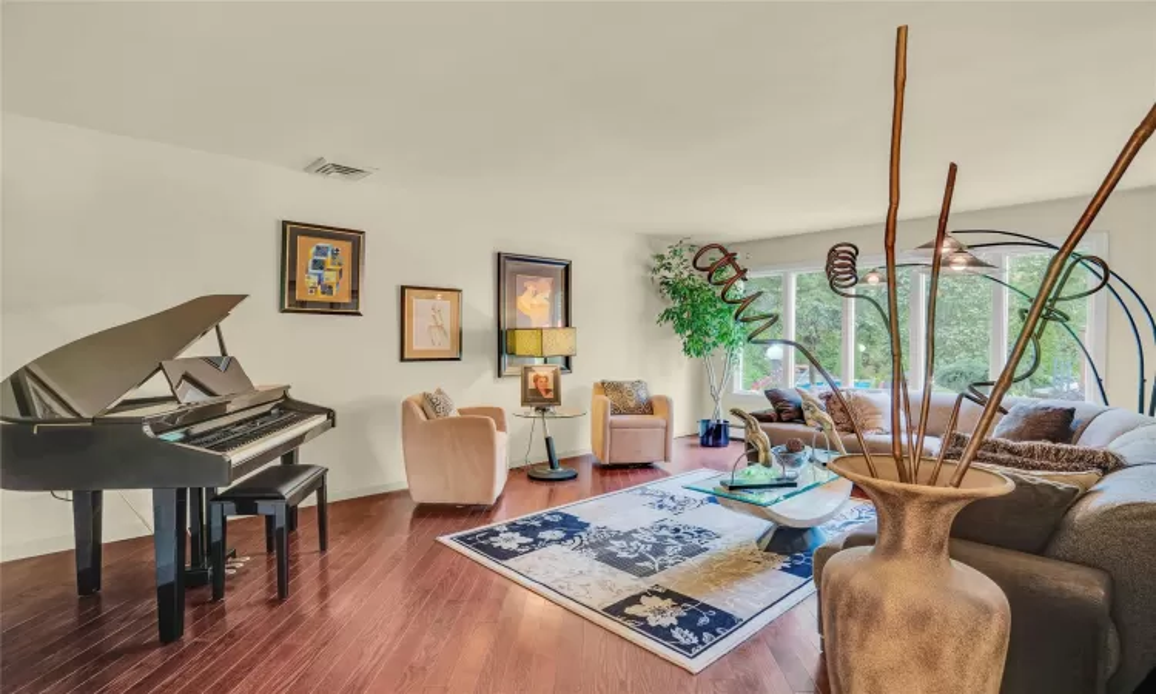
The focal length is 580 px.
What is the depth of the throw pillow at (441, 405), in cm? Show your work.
Edges: (420, 403), (454, 403)
Physical span ≈ 25.9 cm
Apparent span = 454 - 420 = 34 px
Depth = focal length × physical span / apparent span = 580 × 25.9 / 34 = 441.8 cm
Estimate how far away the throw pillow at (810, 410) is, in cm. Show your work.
Edges: (796, 388), (816, 426)
Physical span ≈ 24.1 cm
Apparent span = √((816 - 796)² + (426 - 388)²) = 43 px
Depth = focal length × physical span / apparent span = 580 × 24.1 / 43 = 325.1 cm
